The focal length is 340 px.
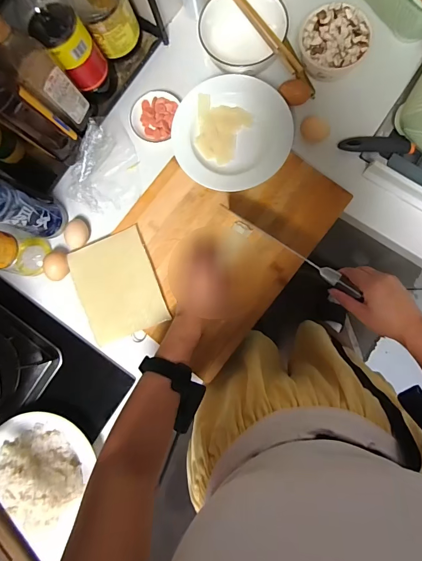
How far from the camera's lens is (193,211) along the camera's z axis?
59.9 centimetres

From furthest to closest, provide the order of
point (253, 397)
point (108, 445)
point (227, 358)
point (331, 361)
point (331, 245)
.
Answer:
point (331, 245)
point (227, 358)
point (331, 361)
point (253, 397)
point (108, 445)

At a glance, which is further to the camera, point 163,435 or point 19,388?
point 19,388

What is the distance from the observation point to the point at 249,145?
584 mm

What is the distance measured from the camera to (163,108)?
612mm

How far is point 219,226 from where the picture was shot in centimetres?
58.7

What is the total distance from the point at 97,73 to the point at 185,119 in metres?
0.177

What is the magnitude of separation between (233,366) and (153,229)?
0.281 m

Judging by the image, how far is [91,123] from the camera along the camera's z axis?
0.581m

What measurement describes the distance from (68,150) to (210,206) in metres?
0.271

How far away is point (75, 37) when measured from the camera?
49.7cm

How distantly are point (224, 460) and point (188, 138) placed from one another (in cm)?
49.9

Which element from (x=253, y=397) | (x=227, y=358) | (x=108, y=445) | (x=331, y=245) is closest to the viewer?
(x=108, y=445)

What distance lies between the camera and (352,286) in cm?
46.7

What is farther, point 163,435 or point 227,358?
point 227,358

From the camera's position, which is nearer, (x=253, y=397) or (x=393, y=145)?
(x=253, y=397)

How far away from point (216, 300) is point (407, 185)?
15.09 inches

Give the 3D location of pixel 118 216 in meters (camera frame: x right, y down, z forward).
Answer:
(-0.175, -0.123, 0.635)

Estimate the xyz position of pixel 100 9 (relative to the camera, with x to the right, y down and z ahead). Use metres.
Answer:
(-0.176, -0.433, 0.513)

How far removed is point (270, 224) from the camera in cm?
59.4

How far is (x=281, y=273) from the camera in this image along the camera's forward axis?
0.584 m

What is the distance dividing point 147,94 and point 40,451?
2.130ft

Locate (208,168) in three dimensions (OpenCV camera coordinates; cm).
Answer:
(-0.5, -20.2, 58.7)
